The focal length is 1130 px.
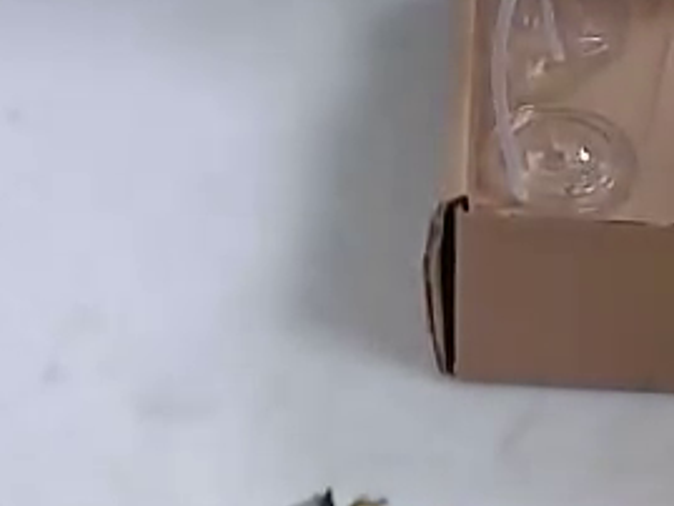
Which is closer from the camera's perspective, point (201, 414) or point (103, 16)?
point (201, 414)

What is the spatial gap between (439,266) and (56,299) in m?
0.11

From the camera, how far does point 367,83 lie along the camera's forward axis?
362 millimetres

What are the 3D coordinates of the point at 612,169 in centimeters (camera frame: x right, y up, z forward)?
(7.8, 2.4, 31.8)

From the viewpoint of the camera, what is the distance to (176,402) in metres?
0.28

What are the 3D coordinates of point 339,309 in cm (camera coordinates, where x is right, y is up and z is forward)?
(0.1, -1.5, 29.4)

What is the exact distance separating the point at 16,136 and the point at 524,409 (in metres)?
0.18

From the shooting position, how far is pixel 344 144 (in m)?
0.34

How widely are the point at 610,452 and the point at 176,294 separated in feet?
0.40

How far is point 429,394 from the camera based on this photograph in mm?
269

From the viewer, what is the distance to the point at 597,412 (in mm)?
260

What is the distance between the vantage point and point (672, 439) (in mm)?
253

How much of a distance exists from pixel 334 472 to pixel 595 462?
0.194 ft

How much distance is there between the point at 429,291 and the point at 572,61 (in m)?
0.09

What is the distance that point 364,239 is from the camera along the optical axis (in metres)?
0.31

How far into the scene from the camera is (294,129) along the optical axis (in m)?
0.35

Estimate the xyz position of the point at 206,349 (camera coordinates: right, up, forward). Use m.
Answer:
(-0.033, -0.024, 0.287)

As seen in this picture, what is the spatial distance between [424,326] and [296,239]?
1.91 inches

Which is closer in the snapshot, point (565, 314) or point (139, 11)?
point (565, 314)

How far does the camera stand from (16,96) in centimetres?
36.7

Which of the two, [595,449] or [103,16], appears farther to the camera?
[103,16]
